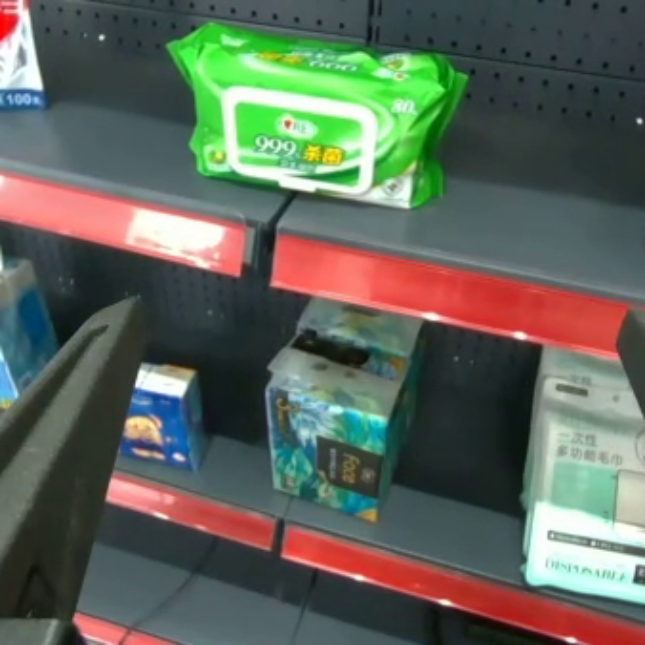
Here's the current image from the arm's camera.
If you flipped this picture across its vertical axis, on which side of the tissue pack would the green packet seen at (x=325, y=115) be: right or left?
left
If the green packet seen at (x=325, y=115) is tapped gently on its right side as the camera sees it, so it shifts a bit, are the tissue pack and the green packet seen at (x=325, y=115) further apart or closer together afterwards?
closer together
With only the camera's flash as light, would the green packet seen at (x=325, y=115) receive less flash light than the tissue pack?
no
